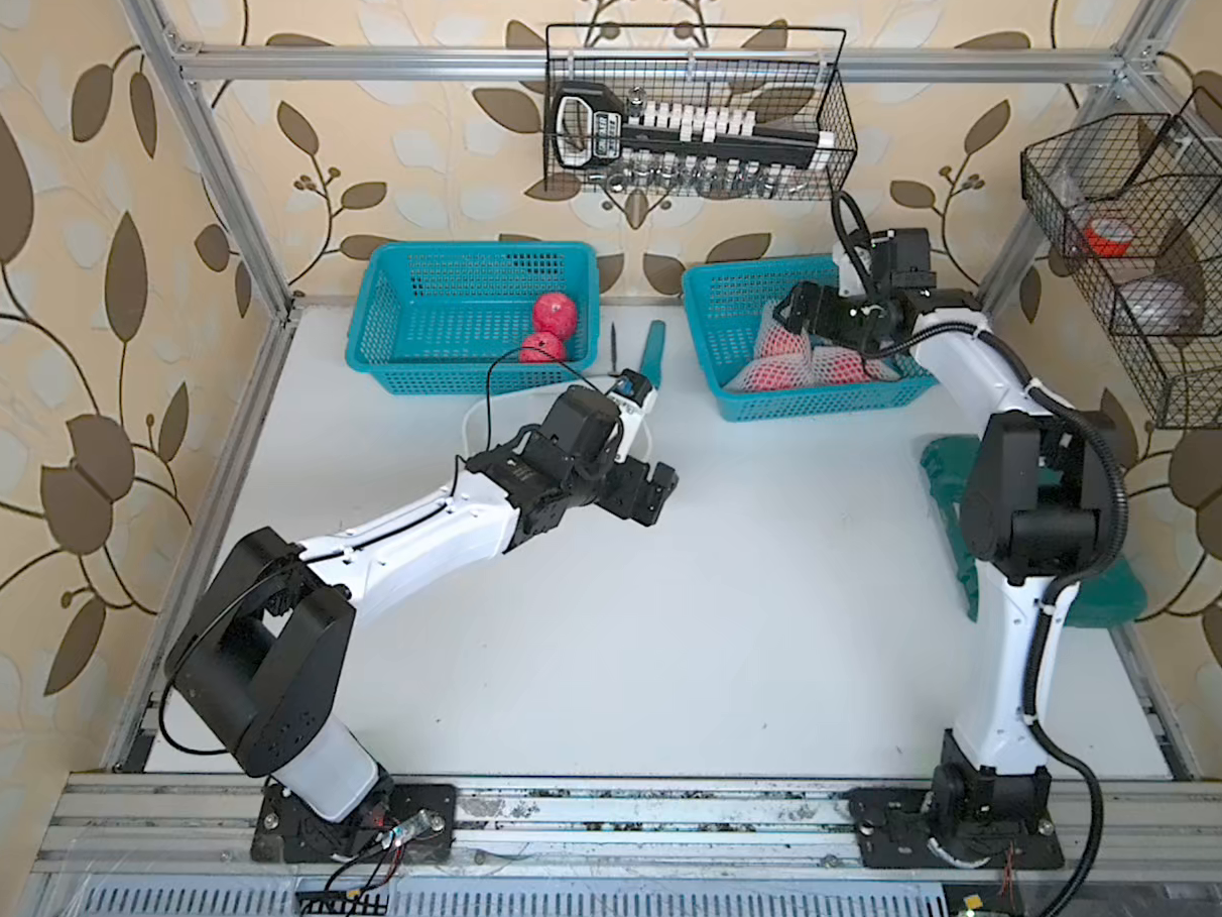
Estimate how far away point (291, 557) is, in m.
0.481
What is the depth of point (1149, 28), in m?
0.880
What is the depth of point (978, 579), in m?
0.631
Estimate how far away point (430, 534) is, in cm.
54.1
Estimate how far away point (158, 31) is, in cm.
89.8
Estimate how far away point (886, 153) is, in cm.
105.2
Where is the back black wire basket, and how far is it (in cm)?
(673, 113), 82.9 cm
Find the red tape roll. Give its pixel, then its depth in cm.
(1109, 237), 82.1 cm
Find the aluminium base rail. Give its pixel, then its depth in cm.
(1189, 826), 76.4 cm
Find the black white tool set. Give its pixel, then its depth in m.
(594, 125), 0.851 m
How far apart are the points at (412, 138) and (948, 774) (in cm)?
97.0
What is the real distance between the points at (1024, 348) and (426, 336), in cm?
95.5
